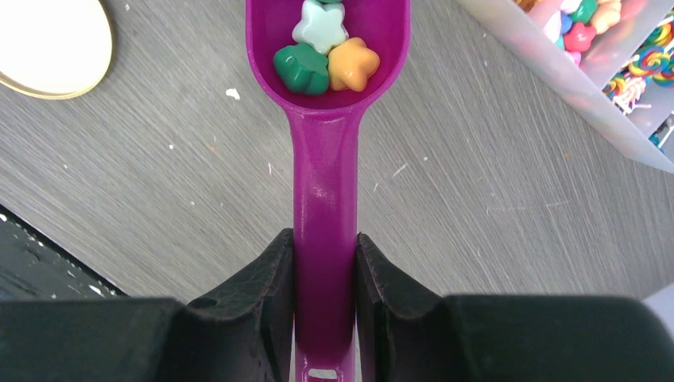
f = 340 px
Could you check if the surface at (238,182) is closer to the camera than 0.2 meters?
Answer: No.
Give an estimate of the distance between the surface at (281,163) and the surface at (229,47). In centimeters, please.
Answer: 9 centimeters.
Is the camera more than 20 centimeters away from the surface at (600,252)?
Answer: Yes.
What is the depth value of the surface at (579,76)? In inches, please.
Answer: 10 inches.
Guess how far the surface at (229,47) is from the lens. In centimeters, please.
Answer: 24 centimeters.
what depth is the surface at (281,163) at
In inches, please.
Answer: 11 inches.
